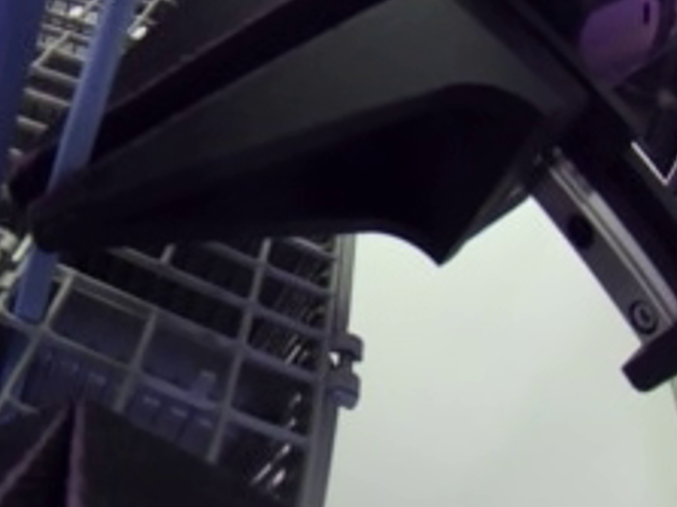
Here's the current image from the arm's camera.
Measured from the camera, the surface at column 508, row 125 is 11.0 cm away.
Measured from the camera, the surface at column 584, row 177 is 12.7 cm away.
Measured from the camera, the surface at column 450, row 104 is 10.4 cm away.
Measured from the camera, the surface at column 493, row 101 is 10.5 cm away.
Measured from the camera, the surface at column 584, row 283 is 44.6 cm away.
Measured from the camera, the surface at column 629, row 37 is 14.5 cm away.
